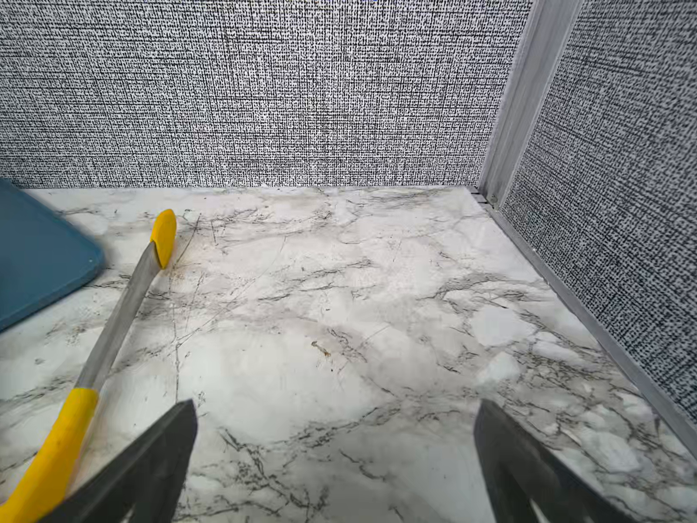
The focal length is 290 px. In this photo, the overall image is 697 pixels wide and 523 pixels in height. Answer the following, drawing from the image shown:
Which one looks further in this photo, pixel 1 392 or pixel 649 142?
pixel 649 142

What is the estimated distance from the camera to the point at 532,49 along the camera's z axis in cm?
35.2

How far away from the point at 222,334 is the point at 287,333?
0.175ft

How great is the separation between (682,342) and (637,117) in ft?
0.637

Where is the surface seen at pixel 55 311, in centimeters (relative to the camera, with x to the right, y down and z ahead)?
(-25.7, 4.1, 24.5)

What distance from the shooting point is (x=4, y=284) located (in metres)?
0.258

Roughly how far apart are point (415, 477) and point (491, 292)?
0.573ft

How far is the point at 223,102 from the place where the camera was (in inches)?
14.59

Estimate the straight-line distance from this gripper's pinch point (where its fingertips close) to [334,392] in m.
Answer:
0.116

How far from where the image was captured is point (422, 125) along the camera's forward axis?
39.5 centimetres

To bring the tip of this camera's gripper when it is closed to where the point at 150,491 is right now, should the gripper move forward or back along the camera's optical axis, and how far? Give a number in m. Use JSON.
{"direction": "back", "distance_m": 0.020}

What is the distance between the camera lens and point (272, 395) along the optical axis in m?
0.203

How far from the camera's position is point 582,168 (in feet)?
1.138

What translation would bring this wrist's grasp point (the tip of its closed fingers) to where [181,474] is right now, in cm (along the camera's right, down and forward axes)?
(-4.6, 1.1, -1.0)

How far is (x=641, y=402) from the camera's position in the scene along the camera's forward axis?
8.38 inches

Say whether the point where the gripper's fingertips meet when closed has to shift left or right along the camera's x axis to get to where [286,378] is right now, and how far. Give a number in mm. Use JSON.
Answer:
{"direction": "left", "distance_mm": 42}

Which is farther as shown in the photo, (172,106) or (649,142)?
(172,106)

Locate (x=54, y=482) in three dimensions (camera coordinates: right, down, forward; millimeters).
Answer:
(-154, 108, 148)

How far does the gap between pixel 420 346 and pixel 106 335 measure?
231mm

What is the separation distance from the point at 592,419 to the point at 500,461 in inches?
6.75

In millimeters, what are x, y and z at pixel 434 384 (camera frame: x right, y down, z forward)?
(61, 82, 215)

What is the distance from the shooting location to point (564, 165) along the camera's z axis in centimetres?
37.1

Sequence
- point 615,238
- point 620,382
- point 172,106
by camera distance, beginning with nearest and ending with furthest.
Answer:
1. point 620,382
2. point 615,238
3. point 172,106

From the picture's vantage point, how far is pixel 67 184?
41.5 cm

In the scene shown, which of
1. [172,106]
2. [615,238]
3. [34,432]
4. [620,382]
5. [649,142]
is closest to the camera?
[34,432]

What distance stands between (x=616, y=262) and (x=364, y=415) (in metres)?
0.302

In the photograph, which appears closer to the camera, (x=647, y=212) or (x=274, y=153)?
(x=647, y=212)
